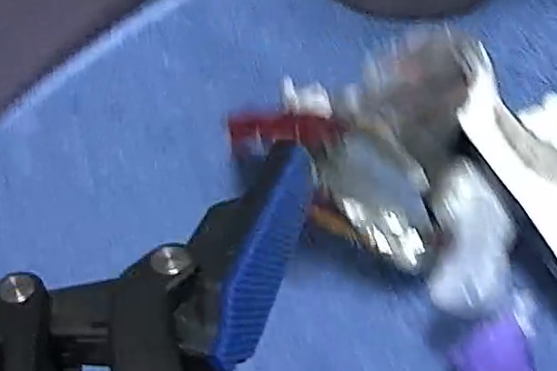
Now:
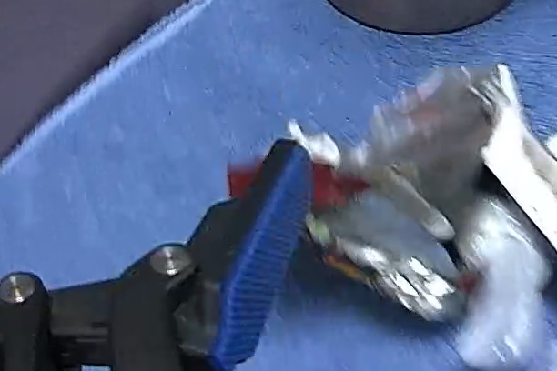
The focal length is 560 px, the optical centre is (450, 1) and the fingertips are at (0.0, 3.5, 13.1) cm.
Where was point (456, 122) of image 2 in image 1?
[437, 74]
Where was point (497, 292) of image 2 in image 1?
[467, 245]
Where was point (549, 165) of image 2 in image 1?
[518, 132]
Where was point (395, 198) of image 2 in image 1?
[377, 144]
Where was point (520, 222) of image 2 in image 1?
[491, 185]
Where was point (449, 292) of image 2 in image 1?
[422, 250]
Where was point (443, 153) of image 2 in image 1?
[424, 105]
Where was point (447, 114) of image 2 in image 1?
[429, 67]
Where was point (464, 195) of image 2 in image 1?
[441, 156]
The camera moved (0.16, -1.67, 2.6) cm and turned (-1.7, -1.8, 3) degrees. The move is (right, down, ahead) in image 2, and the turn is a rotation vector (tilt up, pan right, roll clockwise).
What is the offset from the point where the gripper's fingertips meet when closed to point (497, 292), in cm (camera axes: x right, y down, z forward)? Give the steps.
Same point in image 1: (467, 245)
Lens distortion: too large to triangulate
Estimated depth ≈ 19.2 cm
Right of the camera ≈ 1.8 cm
Down from the camera ≈ 11.1 cm
Offset = (right, down, depth) - fingertips = (1.8, 11.1, 19.2) - (0.0, 3.5, 13.1) = (1.8, 7.6, 6.1) cm
Would closing now pinch that exact spot? no
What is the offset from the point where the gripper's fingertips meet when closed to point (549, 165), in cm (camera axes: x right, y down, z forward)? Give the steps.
Same point in image 1: (518, 132)
Lens distortion: small
Without the rotation = (518, 132) rotated by (1.7, 1.8, -3) degrees = (542, 111)
Shift in y = 111 - 165 = -54 px
Pixels from centre = 111 - 1 = 110 px
Depth = (focal length × move down - pixels from centre × move ahead) / shift = (560 × (-1.67) - 110 × 2.6) / (-54) = (-935.2 - 286) / (-54) = -1221.2 / (-54) = 22.6 cm
Right of the camera ≈ 4.1 cm
Down from the camera ≈ 6.9 cm
Offset = (right, down, depth) - fingertips = (4.1, 6.9, 22.6) - (0.0, 3.5, 13.1) = (4.1, 3.4, 9.5) cm
Would closing now pinch that exact spot? no
